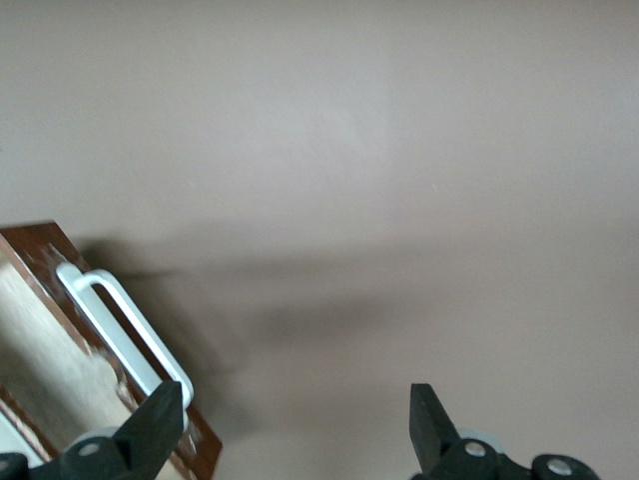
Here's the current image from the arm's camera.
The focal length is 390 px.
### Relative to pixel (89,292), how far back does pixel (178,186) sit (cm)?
15.7

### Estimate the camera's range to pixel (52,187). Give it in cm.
53.9

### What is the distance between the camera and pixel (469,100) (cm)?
52.6

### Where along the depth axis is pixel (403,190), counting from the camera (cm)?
54.7

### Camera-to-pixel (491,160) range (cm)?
54.1

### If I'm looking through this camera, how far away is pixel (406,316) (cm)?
58.0

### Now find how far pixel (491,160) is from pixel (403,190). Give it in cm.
12.9

